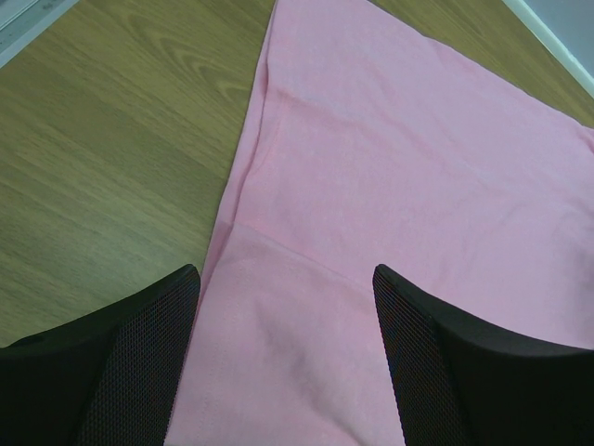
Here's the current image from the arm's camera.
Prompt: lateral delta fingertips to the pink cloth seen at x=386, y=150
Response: 7.6 centimetres to the right, roughly.

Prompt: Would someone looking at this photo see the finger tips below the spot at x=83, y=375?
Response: No.

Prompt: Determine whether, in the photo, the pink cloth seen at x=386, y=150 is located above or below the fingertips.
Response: In the photo, the pink cloth seen at x=386, y=150 is above the fingertips.

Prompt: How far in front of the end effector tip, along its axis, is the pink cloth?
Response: 15.2 centimetres more.

